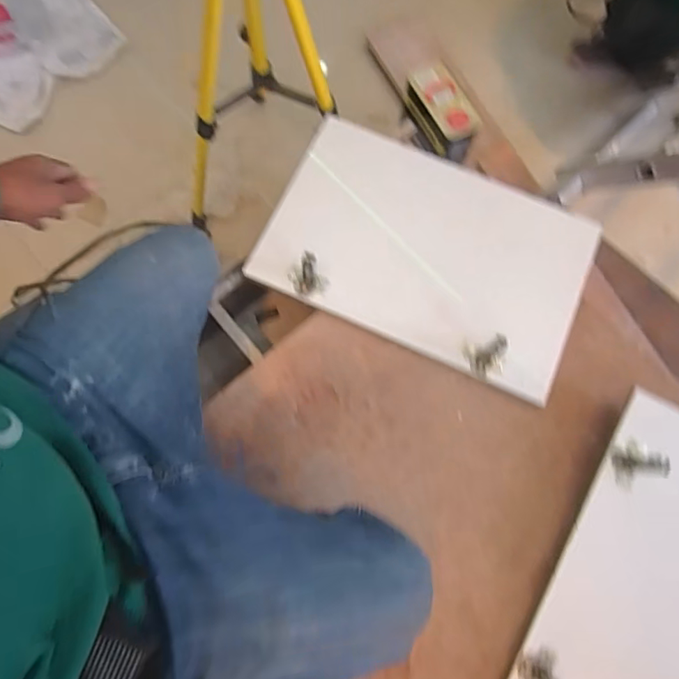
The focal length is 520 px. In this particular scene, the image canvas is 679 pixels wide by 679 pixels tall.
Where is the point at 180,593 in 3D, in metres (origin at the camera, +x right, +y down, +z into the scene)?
(-0.130, 0.207, 0.426)

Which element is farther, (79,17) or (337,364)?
(79,17)

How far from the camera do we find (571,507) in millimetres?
725

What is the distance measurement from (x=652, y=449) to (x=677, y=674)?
268 millimetres

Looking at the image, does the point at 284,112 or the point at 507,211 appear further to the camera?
the point at 284,112

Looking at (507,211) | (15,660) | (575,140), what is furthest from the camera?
(575,140)

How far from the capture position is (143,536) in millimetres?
417

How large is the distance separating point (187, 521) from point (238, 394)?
32.2 centimetres

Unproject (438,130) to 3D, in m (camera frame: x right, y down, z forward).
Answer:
(0.198, -0.417, 1.036)

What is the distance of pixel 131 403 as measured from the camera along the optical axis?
0.495 meters

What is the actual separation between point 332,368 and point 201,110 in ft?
1.633

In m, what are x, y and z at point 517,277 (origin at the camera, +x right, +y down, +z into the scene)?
(0.277, -0.097, 0.812)

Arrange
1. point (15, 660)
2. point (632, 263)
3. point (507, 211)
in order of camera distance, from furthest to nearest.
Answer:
point (632, 263), point (507, 211), point (15, 660)

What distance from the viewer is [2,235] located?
1.152 m

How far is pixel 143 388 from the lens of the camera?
1.682 ft

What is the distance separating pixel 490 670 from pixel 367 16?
4.857 feet

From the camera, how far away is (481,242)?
828mm

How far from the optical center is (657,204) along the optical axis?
1.184m

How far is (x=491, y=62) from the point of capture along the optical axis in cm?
138.3

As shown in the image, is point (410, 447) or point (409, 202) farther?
point (409, 202)

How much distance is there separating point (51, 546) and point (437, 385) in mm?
539

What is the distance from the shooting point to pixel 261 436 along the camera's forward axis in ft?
2.442

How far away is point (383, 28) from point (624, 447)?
1209mm
